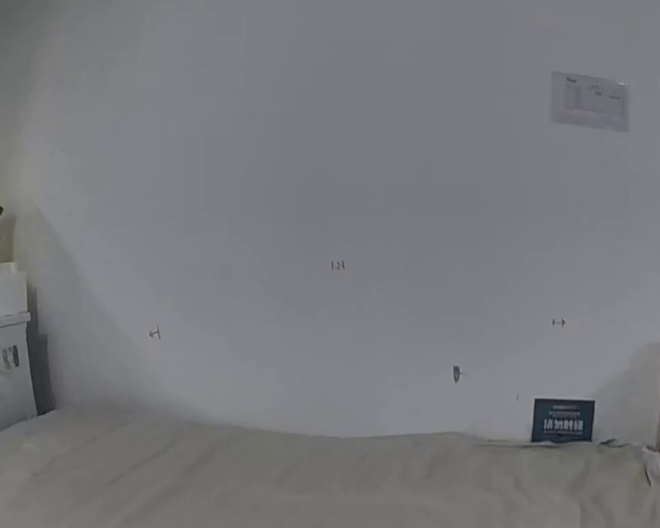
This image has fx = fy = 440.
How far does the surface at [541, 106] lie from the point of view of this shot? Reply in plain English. The depth of the surface at [541, 106] is 109.3 cm.
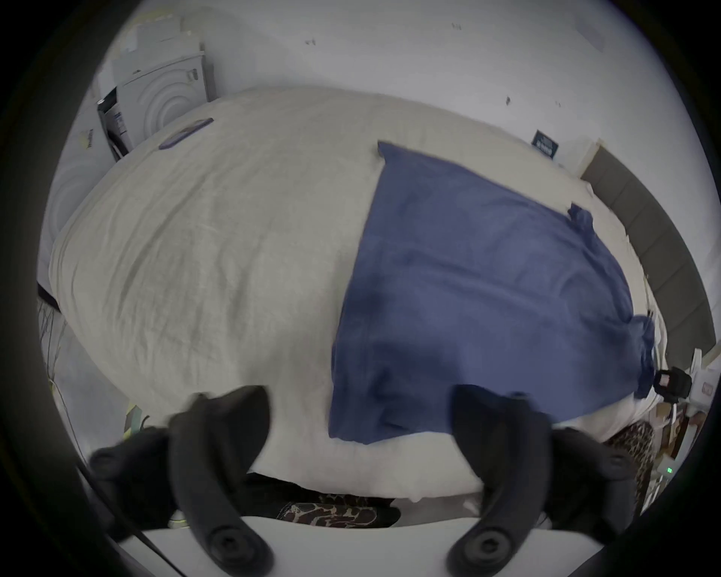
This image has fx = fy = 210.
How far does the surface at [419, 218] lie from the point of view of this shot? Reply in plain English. The depth of the surface at [419, 218] is 21.4 cm.
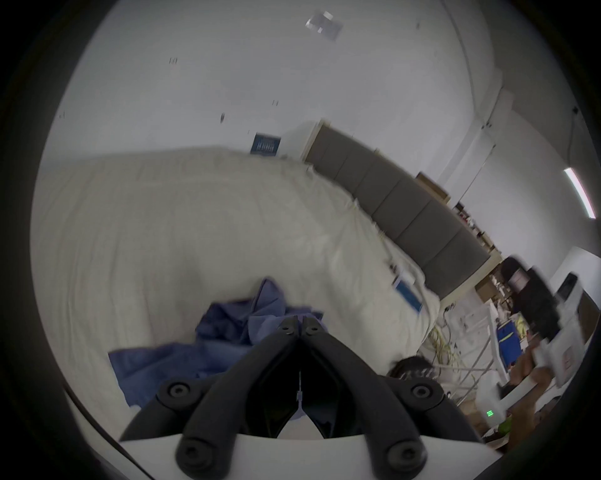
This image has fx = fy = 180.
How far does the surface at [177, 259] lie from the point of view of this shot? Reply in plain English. The depth of the surface at [177, 259] is 30.9 cm.
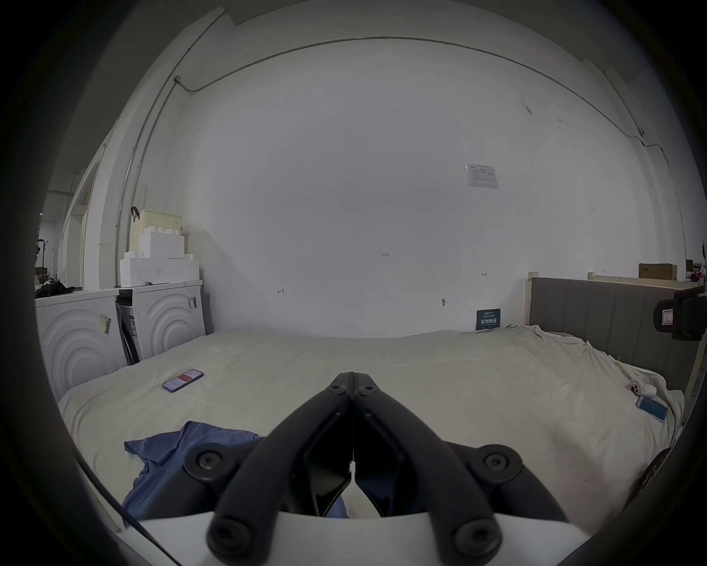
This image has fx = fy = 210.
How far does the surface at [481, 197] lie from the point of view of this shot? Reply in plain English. The depth of the surface at [481, 197] is 108.1 cm.
